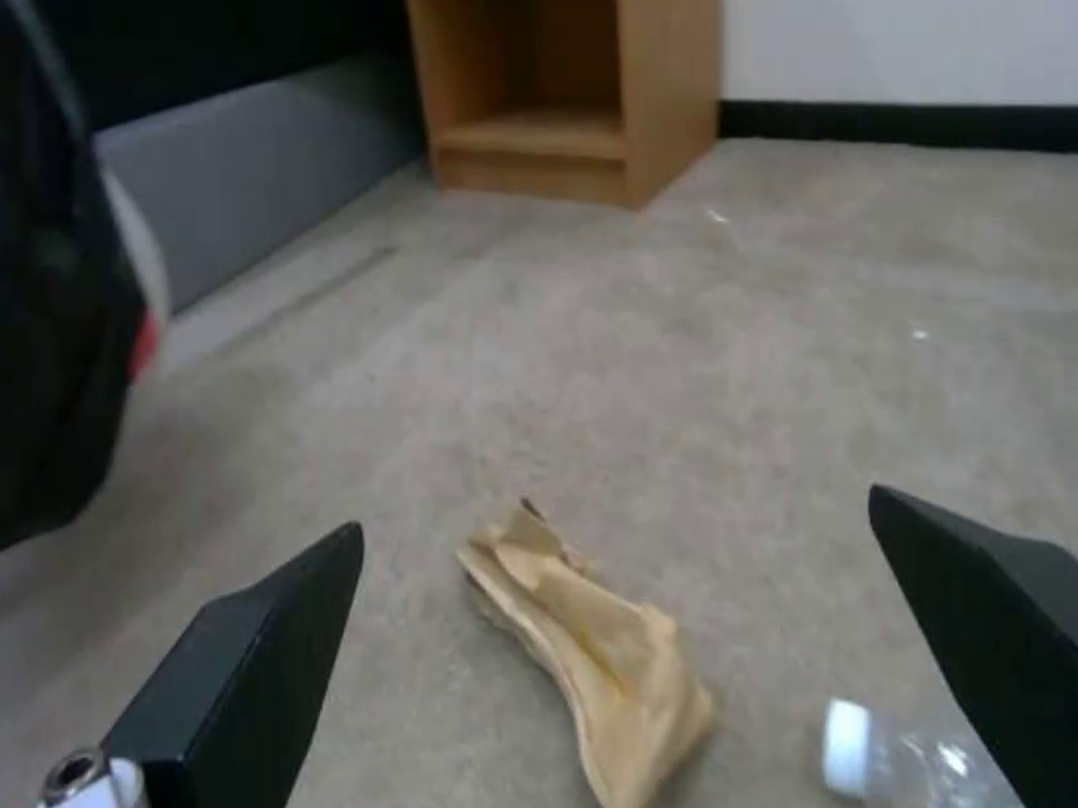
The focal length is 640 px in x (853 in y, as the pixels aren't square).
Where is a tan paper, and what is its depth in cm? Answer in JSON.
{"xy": [613, 653], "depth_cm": 32.6}
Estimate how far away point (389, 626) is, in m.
0.419
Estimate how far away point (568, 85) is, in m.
1.203
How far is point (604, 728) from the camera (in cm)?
31.5
